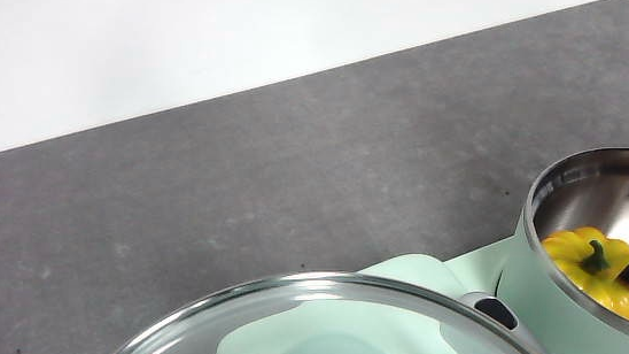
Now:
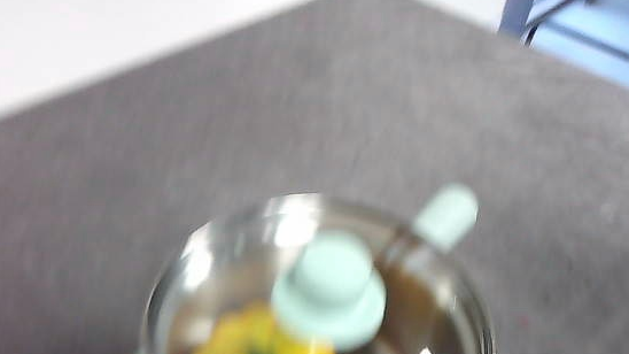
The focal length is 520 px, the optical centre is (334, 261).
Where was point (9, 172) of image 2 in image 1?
[356, 111]
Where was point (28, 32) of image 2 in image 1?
[389, 4]
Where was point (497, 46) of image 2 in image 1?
out of view
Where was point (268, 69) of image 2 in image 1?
[571, 58]
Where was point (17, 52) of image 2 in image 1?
[377, 19]
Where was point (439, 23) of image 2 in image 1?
out of view
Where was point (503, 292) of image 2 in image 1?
out of view
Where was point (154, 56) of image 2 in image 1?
[469, 37]
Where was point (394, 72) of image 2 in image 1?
out of view
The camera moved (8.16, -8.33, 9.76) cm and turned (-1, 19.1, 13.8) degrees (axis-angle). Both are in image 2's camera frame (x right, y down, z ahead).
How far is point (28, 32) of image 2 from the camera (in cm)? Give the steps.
In image 1: (389, 4)
Lens distortion: small
Without the rotation = (389, 4) rotated by (1, -19.1, -13.8) degrees = (146, -3)
Shift in x = 146 - 28 = 118 px
Pixels from centre = 146 - 334 = -188 px
Depth = (focal length · move right - pixels from centre · move ahead) / shift = (520 · 8.16 - (-188) · 9.76) / 118 = (4243.2 - (-1834.88)) / 118 = 6078.08 / 118 = 51.5 cm
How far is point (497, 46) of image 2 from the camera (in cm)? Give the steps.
In image 1: out of view, so can't triangulate
Estimated depth ≈ 74.1 cm
